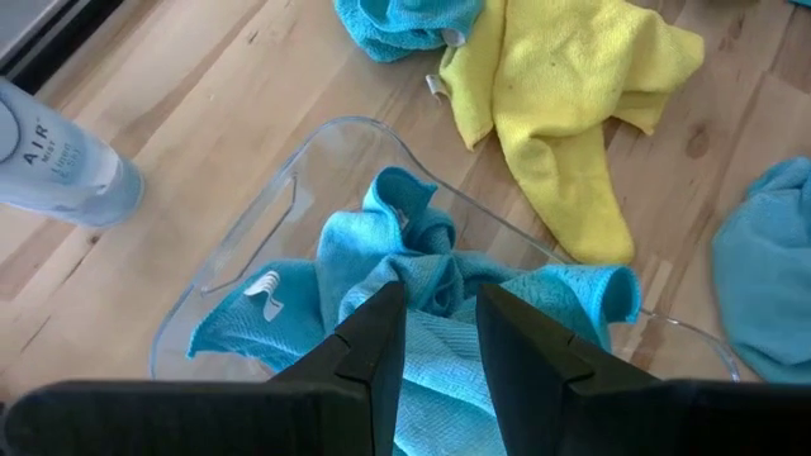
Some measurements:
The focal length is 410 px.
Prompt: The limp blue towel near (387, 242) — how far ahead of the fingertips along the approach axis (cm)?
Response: 12.0 centimetres

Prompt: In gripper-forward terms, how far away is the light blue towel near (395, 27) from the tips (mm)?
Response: 220 millimetres

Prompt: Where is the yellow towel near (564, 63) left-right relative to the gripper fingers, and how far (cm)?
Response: 10.9 centimetres right

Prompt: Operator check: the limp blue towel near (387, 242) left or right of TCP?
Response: left

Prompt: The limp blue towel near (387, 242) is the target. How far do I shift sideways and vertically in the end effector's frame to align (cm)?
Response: 2.3 centimetres left and 3.0 centimetres down

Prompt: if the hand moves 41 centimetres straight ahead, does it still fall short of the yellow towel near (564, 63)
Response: no

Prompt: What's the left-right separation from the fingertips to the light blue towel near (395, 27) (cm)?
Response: 2.0 centimetres left

